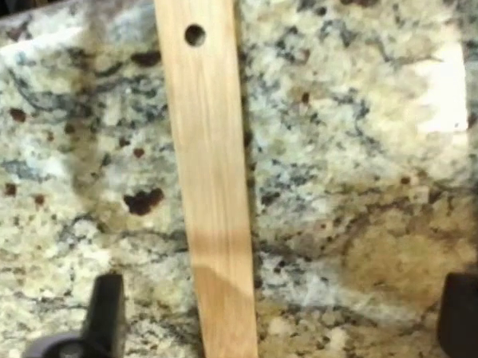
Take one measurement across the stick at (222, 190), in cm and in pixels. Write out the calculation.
True size ≈ 2.3 cm
Endpoints: (181, 196), (248, 187)
Size in the image = √((248 − 181)² + (196 − 187)²) = 68 px
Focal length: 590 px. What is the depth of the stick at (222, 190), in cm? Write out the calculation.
Distance from the camera = focal length × true size ÷ size in the image = 590 × 2.3 ÷ 68 = 20.0 cm
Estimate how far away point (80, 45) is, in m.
0.193
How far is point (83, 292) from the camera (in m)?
0.229
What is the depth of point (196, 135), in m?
0.195
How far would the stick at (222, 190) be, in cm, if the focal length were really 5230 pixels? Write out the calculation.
Distance from the camera = focal length × true size ÷ size in the image = 5230 × 2.3 ÷ 68 = 176.9 cm
